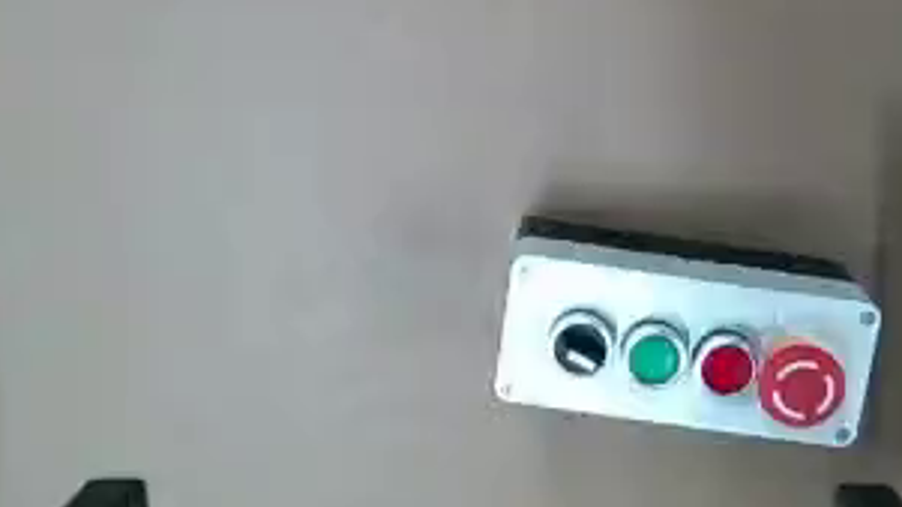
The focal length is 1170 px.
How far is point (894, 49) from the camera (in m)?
0.575
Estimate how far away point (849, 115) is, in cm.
58.1
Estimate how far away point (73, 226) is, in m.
0.589
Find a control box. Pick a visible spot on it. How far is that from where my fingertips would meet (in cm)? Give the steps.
Where the fingertips would meet: at (500, 502), depth ≈ 15.6 cm
Control box: at (627, 325), depth ≈ 52.9 cm
Forward = object depth - fingertip depth = 52.9 - 15.6 = 37.3 cm
Right of the fingertips ≈ 3.8 cm
Down from the fingertips ≈ 4.1 cm
Distance = √(forward² + right² + down²) = √(37.3² + 3.8² + 4.1²) = 37.7 cm
